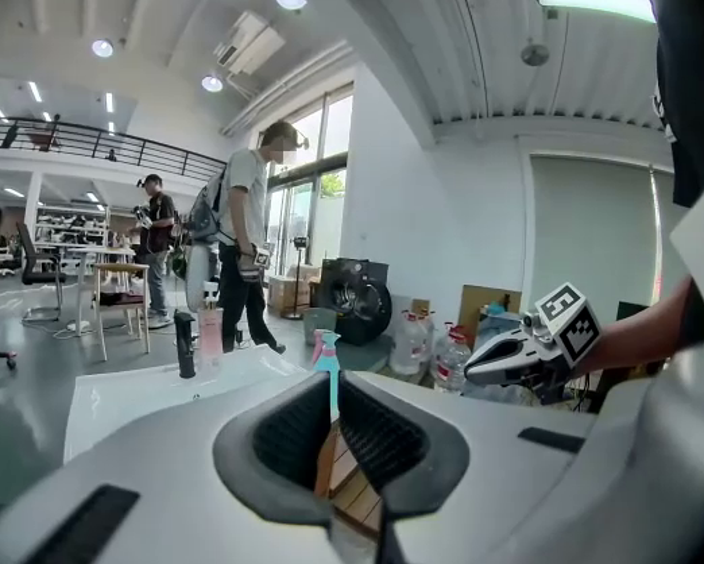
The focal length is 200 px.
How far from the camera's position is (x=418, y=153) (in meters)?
2.417

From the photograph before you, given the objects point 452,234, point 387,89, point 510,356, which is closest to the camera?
point 510,356

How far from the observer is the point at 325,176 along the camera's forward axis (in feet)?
12.088

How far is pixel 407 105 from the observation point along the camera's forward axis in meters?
1.616

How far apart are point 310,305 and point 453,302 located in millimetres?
2035

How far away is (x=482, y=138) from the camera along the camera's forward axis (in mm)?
1920

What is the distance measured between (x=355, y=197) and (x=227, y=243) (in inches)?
94.89

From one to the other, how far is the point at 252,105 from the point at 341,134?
3072mm

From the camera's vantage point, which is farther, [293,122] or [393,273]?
[293,122]

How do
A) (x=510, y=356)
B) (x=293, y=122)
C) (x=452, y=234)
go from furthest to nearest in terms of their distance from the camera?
(x=293, y=122)
(x=452, y=234)
(x=510, y=356)

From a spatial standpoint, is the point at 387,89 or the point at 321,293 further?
the point at 321,293

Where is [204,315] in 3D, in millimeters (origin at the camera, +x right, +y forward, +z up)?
(-401, 474, -95)

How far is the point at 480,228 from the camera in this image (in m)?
2.116

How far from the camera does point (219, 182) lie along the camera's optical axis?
0.949m

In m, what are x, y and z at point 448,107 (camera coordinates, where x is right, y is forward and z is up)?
(1.175, 1.827, 2.016)

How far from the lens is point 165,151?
374.1 centimetres

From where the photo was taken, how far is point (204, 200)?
91.5 centimetres

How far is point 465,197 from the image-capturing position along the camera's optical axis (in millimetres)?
2176

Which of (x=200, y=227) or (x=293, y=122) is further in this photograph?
(x=293, y=122)

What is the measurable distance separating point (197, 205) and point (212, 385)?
96.4cm

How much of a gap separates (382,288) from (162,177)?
258.12 inches

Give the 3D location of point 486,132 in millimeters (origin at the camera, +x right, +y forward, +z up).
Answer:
(1646, 1882, 1749)

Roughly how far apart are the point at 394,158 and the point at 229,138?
242.18 inches
